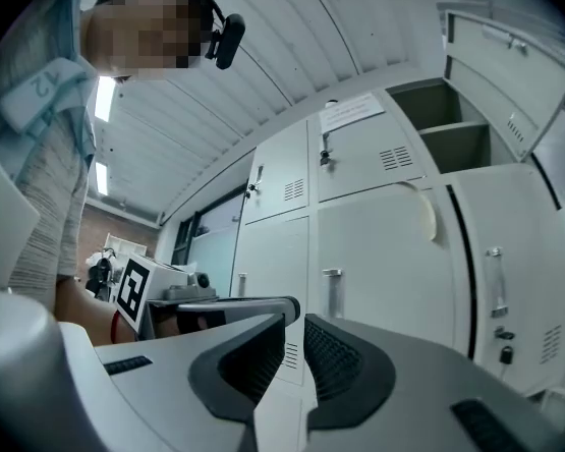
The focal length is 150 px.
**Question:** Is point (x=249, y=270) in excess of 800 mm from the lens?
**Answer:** Nope

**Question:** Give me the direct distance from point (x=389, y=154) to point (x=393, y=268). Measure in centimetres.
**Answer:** Approximately 25.6 cm.

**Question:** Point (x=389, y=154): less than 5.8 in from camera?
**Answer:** Nope

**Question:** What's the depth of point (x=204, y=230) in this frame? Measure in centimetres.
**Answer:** The camera is 247.9 cm from point (x=204, y=230).

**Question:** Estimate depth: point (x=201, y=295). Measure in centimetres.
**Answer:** I'd say 14.8 cm.

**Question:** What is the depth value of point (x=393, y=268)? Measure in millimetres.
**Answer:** Approximately 219 mm.

